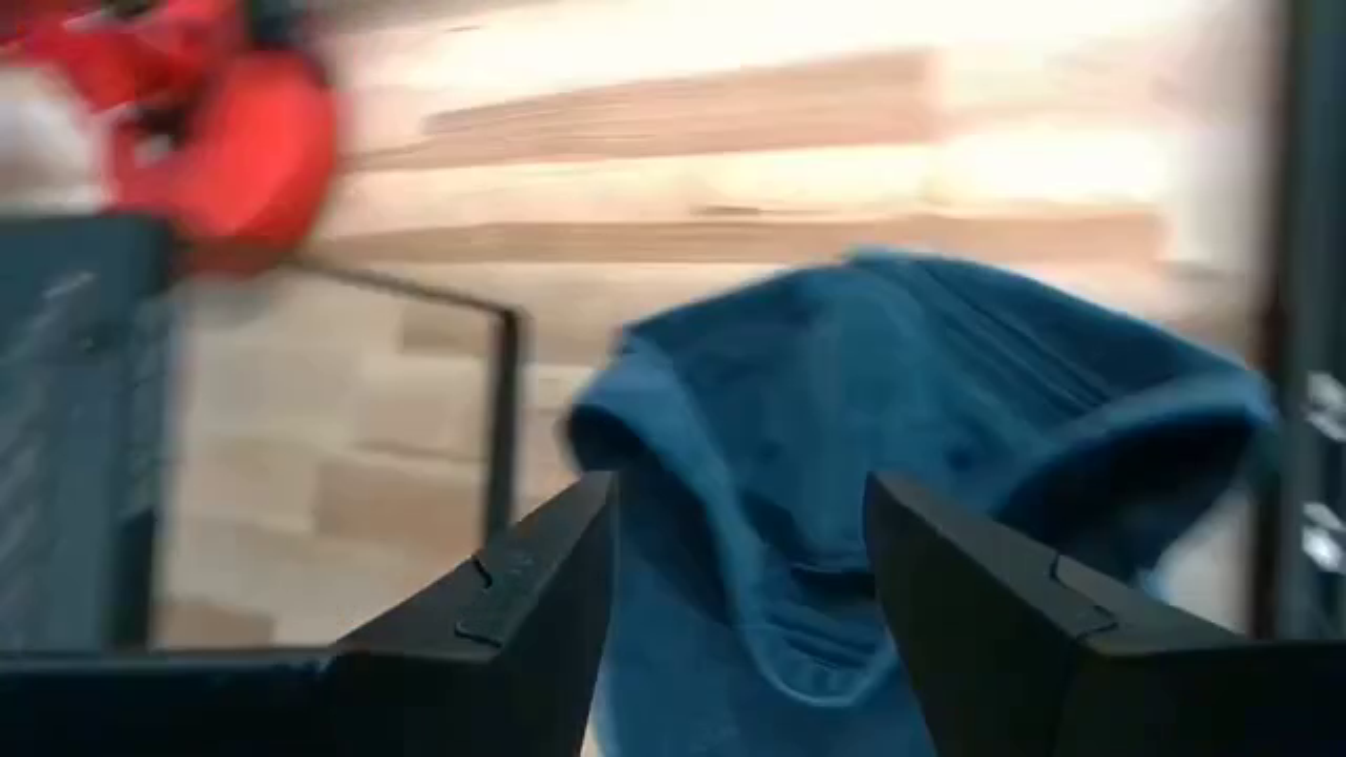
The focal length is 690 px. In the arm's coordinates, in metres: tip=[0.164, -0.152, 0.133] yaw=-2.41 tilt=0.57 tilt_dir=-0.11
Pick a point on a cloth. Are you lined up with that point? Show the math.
Cloth: pixel (922, 369)
Spot straight below the gripper: (871, 450)
Error right in the picture ~ 0.017 m
Error up in the picture ~ 0.028 m
Picture right, in the arm's axes = (cos(yaw), sin(yaw)) = (cos(-2.41), sin(-2.41)) = (-0.744, -0.668)
Picture up, in the arm's axes = (-sin(yaw), cos(yaw)) = (0.668, -0.744)
Move = error right * picture right + error up * picture up = 0.017 * (-0.744, -0.668) + 0.028 * (0.668, -0.744) = (0.006, -0.032) m
Target = tip + move = (0.164, -0.152) + (0.006, -0.032) = (0.170, -0.184) m
Distance to move = sqrt(0.006**2 + (-0.032)**2) = 0.033 m
Lined up (within 0.02 m)? 0.033 >= 0.02, so no
